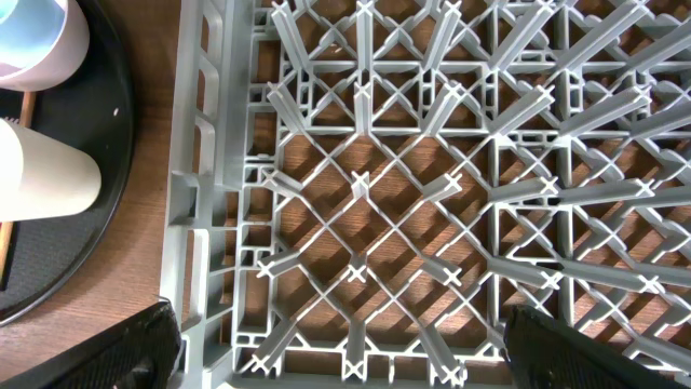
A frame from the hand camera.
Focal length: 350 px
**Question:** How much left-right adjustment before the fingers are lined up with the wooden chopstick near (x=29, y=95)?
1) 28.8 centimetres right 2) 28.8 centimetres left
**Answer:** 2)

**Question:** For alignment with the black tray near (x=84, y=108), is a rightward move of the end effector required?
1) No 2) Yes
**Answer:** 1)

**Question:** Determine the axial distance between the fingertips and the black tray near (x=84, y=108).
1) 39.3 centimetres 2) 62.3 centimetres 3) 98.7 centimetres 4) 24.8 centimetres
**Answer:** 4)

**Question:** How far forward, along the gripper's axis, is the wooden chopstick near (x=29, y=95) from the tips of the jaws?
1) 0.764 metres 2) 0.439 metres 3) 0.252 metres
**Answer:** 3)

